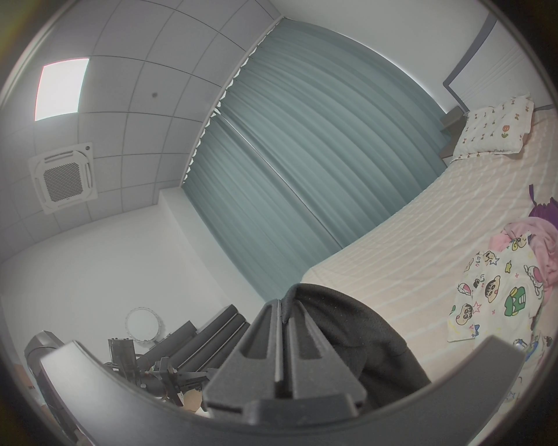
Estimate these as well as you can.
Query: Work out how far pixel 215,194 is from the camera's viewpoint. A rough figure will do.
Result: It's about 89 inches away.
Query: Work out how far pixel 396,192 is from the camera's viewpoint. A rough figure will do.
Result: It's about 45 inches away.
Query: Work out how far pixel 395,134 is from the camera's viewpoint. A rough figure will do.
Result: It's about 40 inches away.
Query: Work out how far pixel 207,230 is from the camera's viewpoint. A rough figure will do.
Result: It's about 100 inches away.
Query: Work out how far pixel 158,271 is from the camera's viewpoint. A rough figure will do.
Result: It's about 75 inches away.
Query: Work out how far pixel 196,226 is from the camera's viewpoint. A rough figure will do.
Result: It's about 96 inches away.
